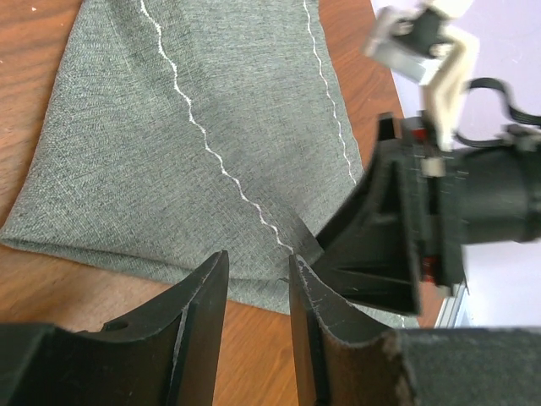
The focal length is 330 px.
**Question:** Is the surface at <31, 277> nearer the camera than the surface at <269, 211> is?
**Answer:** Yep

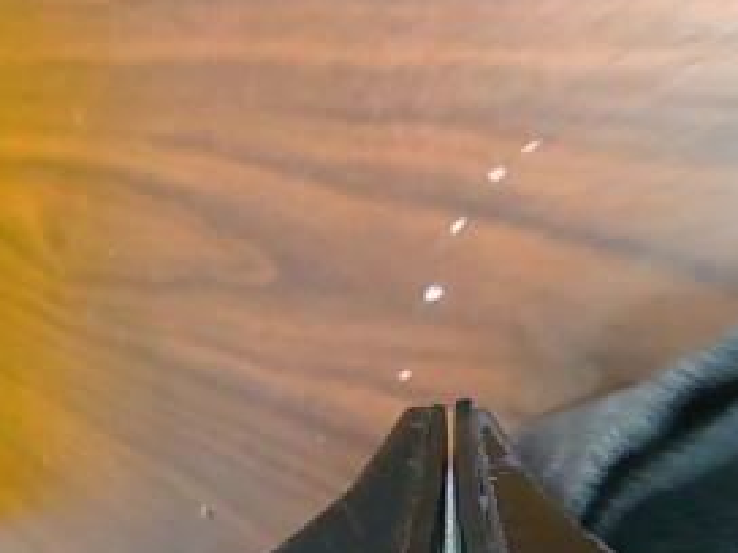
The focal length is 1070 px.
**Question:** Is the surface at <394, 218> nearer the camera than the surface at <340, 551> is?
**Answer:** Nope

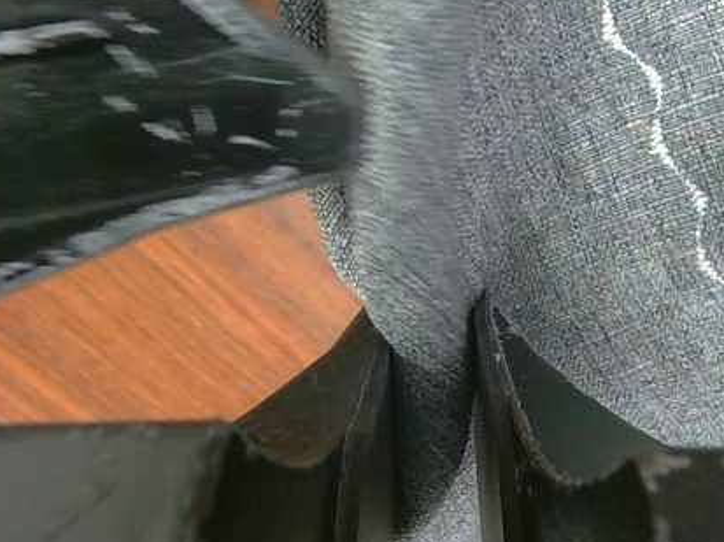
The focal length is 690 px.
**Question:** Is the surface at <97, 334> nearer the camera than the surface at <575, 156> is?
**Answer:** Nope

